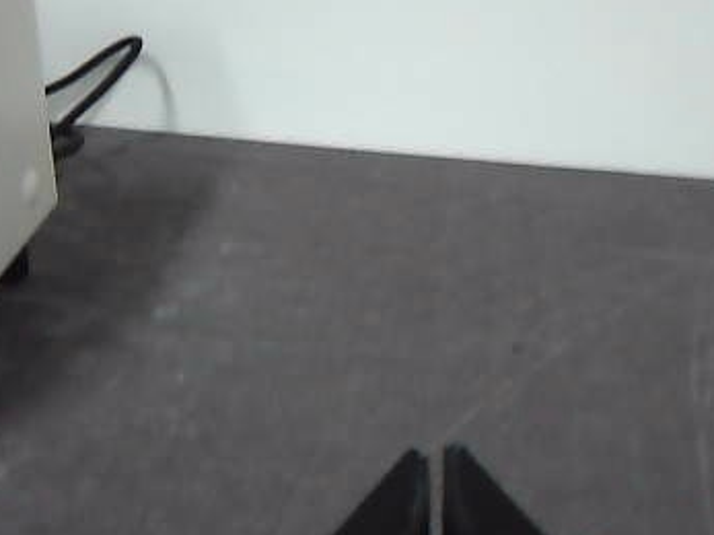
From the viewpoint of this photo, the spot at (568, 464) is 15.6 inches away.
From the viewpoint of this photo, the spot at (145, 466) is 15.1 inches away.
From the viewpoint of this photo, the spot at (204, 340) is 18.5 inches away.
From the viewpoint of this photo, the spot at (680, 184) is 28.0 inches away.
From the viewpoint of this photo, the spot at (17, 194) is 18.4 inches away.
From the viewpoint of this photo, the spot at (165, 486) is 14.8 inches away.
